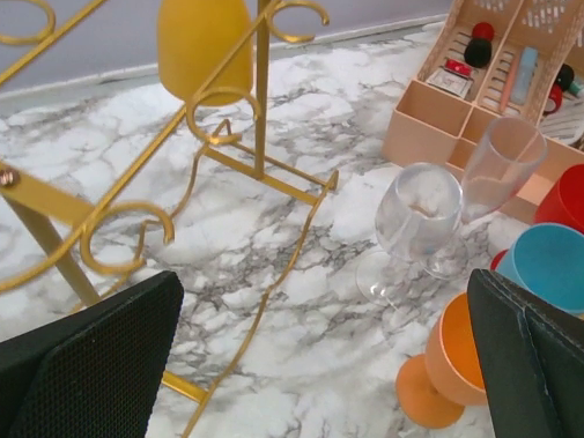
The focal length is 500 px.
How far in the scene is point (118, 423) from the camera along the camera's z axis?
112mm

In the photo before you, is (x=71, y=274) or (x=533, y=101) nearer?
(x=71, y=274)

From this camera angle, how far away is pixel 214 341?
0.521m

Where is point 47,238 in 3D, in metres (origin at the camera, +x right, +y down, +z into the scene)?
(-0.115, 0.009, 0.251)

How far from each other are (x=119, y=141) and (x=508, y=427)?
61.3cm

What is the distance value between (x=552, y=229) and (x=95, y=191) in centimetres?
49.4

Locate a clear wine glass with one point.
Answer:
(416, 212)

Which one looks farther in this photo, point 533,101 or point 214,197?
point 533,101

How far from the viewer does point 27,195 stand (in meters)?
0.212

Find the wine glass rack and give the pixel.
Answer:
(4, 176)

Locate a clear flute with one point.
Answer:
(501, 160)

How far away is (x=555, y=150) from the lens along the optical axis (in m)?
0.571

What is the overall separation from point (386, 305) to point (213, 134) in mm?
304

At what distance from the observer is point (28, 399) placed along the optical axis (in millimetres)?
82

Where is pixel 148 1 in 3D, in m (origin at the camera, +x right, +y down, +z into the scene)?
(-0.177, -0.271, 0.644)

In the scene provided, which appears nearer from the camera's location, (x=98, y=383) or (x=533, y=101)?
(x=98, y=383)

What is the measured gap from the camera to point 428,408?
0.488m

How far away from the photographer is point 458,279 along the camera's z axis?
56.5 cm

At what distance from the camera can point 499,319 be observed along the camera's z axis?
117mm
